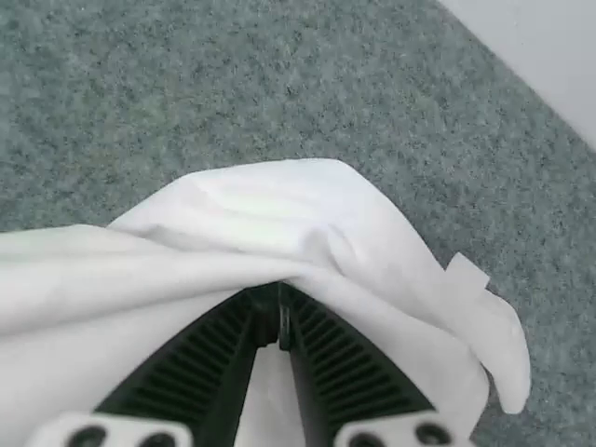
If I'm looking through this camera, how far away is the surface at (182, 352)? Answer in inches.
Estimated at 4 inches.
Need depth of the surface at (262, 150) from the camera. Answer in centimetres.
It's 19 centimetres away.
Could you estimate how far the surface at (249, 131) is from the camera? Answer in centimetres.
Looks like 19 centimetres.
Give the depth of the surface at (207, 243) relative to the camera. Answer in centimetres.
15 centimetres, roughly.
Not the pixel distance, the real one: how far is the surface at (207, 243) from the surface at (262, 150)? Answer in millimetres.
I'd say 57 millimetres.
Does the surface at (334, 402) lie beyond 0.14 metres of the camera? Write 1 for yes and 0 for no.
0
